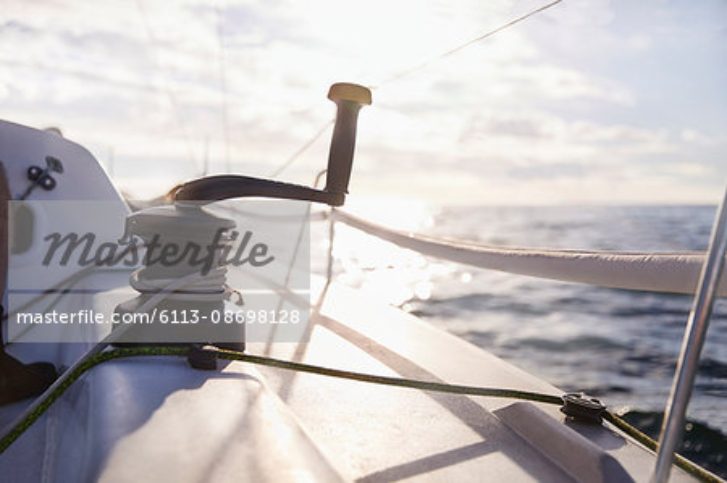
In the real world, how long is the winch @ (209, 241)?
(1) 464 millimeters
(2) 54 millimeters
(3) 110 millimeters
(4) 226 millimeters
(1) 464 millimeters
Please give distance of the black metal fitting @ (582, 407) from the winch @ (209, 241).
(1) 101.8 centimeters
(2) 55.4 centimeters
(2) 55.4 centimeters
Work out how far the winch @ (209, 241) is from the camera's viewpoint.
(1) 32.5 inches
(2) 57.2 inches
(1) 32.5 inches
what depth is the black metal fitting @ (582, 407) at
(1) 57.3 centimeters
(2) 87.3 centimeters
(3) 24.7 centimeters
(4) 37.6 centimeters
(2) 87.3 centimeters
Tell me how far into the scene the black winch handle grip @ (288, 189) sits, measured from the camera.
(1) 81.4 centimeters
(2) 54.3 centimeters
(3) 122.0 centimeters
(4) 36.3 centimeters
(1) 81.4 centimeters
